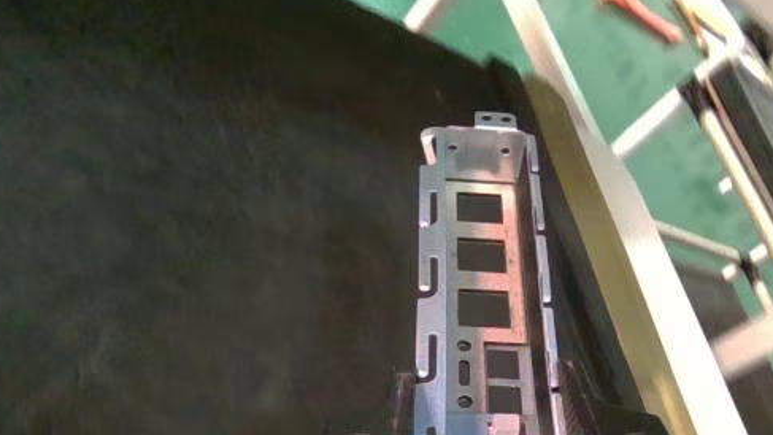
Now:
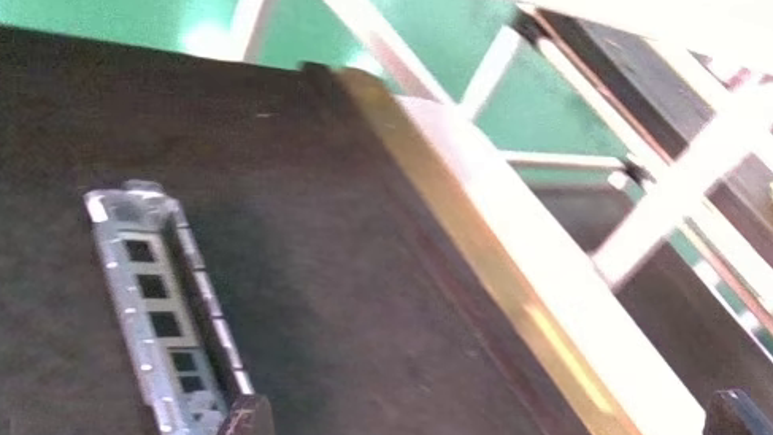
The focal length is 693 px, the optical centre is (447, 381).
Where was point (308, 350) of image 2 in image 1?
hidden
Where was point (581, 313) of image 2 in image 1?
[695, 399]
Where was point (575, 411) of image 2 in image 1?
out of view
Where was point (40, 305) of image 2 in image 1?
[168, 218]
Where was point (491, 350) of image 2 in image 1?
hidden
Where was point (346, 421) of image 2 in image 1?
out of view
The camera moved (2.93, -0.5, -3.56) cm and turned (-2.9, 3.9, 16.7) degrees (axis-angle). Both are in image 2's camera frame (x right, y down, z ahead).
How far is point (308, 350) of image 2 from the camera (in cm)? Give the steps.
In image 1: hidden, so can't triangulate
Depth ~ 29.3 cm
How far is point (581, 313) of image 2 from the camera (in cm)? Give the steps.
In image 1: (695, 399)
Lens distortion: small
Corrected for the turn = (695, 399) rotated by (2.9, -3.9, -16.7) degrees = (634, 300)
Parallax in x = 634 - 581 = 53 px
Pixels from centre = 634 - 447 = 187 px
Depth = (focal length * move right - pixels from centre * move ahead) / parallax = (693 * 2.93 - 187 * (-3.56)) / 53 = (2030.49 - (-665.72)) / 53 = 2696.21 / 53 = 50.9 cm
